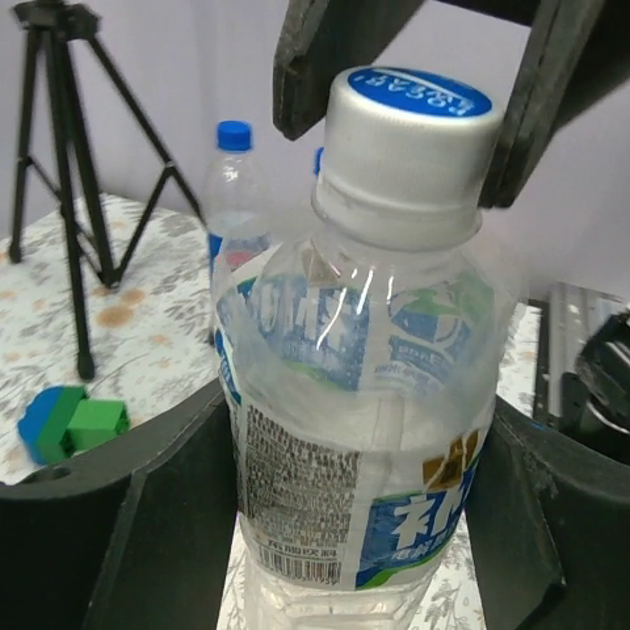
Query: Does the width of the cap @ (410, 137) exceed 0.063 m?
Result: no
